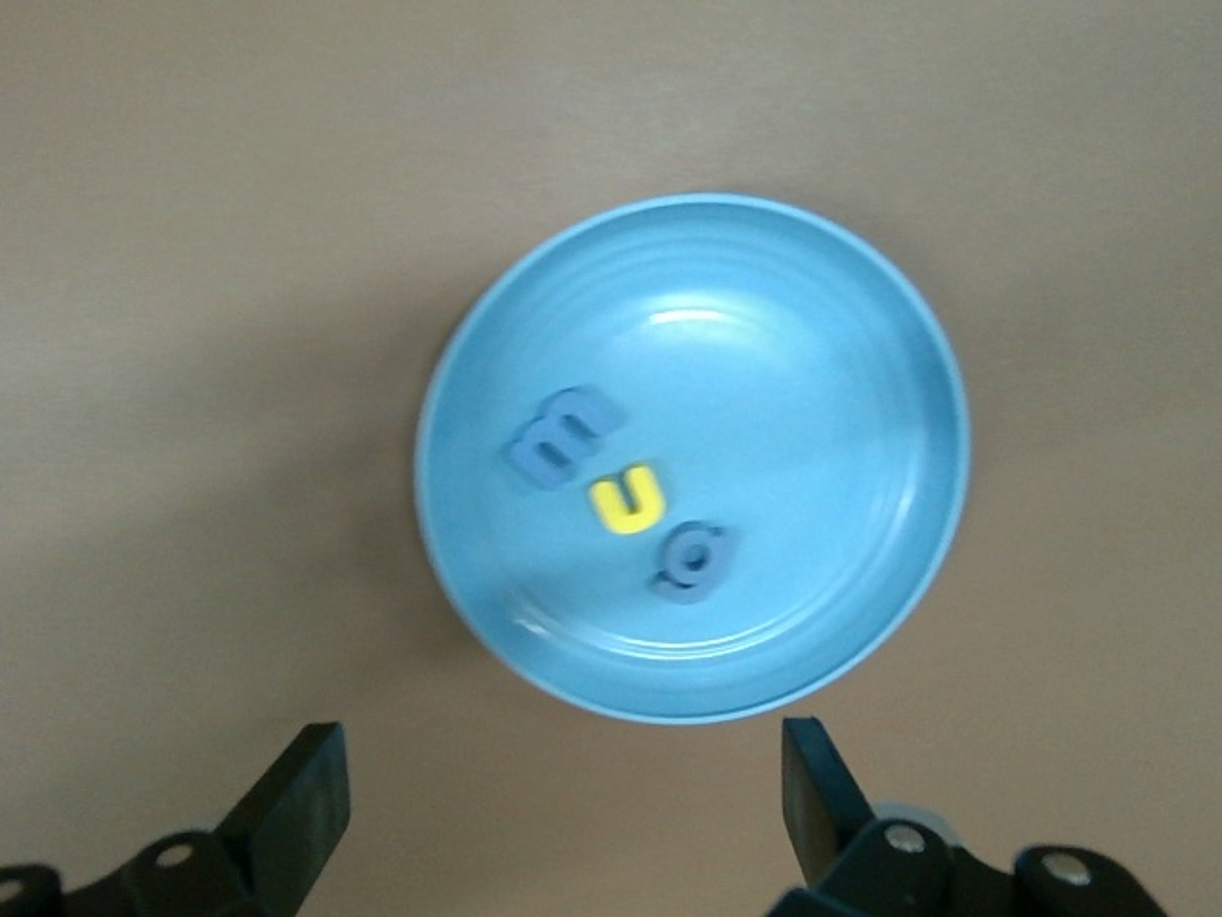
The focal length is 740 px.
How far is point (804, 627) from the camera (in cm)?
29.5
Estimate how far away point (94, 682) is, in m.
0.296
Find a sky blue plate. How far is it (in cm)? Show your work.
Location: (722, 344)
Edges: (417, 459), (969, 459)
Size in the image = 969 - 417 = 552 px
True size ≈ 19.7 cm
Distance from the camera = focal length · true size / size in the image = 740 · 19.7 / 552 = 26.4 cm
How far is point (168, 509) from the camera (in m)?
0.279
